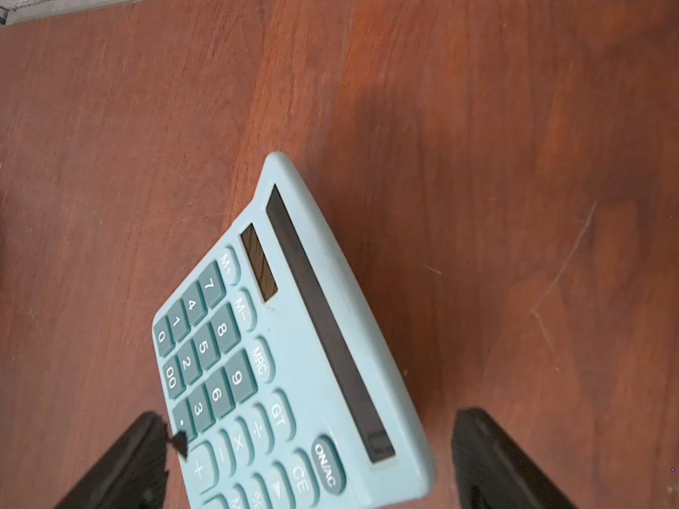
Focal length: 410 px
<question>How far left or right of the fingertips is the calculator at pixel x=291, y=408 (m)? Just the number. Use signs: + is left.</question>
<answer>0.008</answer>
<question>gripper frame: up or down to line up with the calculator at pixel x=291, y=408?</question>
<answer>down</answer>
